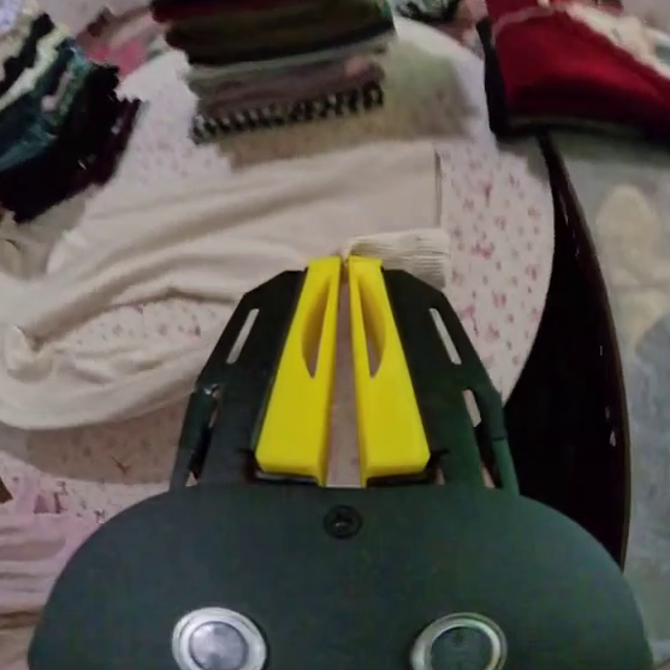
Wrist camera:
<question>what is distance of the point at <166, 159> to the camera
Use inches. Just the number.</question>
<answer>21.6</answer>
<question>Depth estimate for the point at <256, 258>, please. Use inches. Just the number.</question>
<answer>17.0</answer>
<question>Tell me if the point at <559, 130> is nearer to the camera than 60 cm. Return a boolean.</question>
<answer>True</answer>
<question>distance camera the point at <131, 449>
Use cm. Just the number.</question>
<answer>38.8</answer>
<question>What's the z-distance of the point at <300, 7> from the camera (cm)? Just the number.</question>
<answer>31.3</answer>
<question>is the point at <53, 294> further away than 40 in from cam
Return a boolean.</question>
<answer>False</answer>
